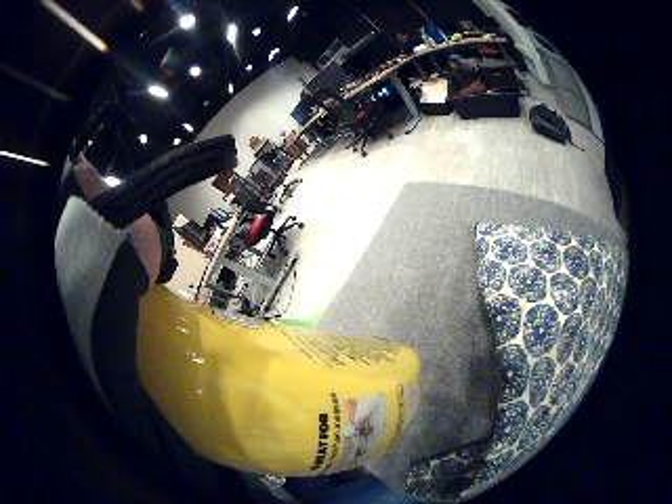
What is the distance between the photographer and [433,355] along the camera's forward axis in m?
0.137

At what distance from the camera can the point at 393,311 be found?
0.649 ft

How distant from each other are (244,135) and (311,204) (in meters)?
3.839

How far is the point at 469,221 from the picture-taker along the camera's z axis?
0.181 m

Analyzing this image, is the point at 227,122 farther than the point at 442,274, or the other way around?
the point at 227,122

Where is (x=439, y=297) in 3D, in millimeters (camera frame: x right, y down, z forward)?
(120, 66, 167)

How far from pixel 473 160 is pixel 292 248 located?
1.893 meters

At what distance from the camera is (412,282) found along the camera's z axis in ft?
0.662

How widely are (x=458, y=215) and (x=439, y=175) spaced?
3.023ft

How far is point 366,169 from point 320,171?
46.25 inches

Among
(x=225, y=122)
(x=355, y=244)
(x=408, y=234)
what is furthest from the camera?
(x=225, y=122)

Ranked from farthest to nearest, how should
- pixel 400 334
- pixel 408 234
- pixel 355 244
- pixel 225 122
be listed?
pixel 225 122, pixel 355 244, pixel 408 234, pixel 400 334

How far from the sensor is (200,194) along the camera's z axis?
3982 mm

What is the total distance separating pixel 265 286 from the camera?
1.884 metres

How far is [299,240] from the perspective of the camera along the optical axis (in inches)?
72.35

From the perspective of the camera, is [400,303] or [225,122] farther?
[225,122]

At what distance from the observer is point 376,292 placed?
23.0 cm

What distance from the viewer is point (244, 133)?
3.515 metres

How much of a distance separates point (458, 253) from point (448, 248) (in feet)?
0.052

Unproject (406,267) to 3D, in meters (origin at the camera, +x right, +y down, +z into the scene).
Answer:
(0.095, 0.036, 0.219)

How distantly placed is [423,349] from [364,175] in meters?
1.594

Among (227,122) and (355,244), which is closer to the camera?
(355,244)

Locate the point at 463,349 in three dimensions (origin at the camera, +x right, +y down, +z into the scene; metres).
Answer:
(0.130, 0.114, 0.119)
